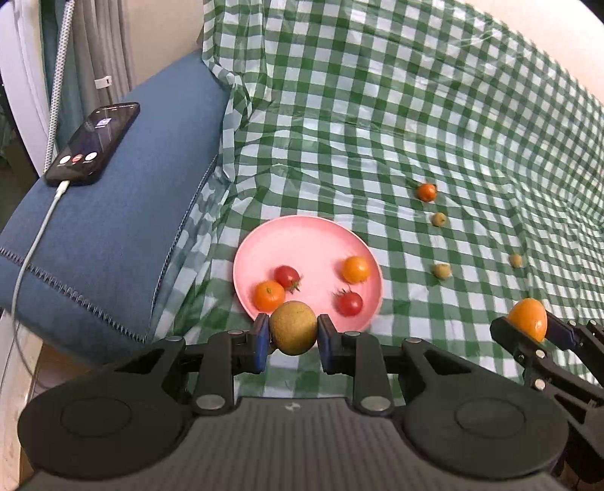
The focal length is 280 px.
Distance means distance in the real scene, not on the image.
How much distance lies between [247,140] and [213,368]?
54.1 cm

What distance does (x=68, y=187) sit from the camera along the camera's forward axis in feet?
0.682

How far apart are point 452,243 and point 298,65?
489 mm

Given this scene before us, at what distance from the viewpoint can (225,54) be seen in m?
0.454

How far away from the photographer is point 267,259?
0.378 m

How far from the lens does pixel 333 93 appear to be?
0.559m

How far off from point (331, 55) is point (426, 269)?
0.488 meters

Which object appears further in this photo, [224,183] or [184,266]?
[224,183]

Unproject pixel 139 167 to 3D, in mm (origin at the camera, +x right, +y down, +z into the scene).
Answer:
(-172, -94, 267)

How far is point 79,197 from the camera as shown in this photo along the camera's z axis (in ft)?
0.685

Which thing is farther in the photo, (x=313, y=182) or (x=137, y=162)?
(x=313, y=182)

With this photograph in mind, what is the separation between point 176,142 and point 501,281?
58.1cm

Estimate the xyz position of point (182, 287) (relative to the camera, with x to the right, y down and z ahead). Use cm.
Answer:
(-13.0, 4.1, 30.2)

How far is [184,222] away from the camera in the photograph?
1.203 feet

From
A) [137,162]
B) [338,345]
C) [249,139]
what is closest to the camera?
[338,345]

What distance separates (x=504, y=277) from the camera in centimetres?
42.6

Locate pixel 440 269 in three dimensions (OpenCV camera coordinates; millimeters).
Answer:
(230, 26, 403)

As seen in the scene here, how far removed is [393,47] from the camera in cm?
49.0

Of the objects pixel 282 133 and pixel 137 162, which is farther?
pixel 282 133

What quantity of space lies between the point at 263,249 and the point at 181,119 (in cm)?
21.9

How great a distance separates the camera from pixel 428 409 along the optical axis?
0.052 metres

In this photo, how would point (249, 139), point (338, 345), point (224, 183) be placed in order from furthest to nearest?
1. point (249, 139)
2. point (224, 183)
3. point (338, 345)

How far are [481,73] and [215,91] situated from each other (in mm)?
620
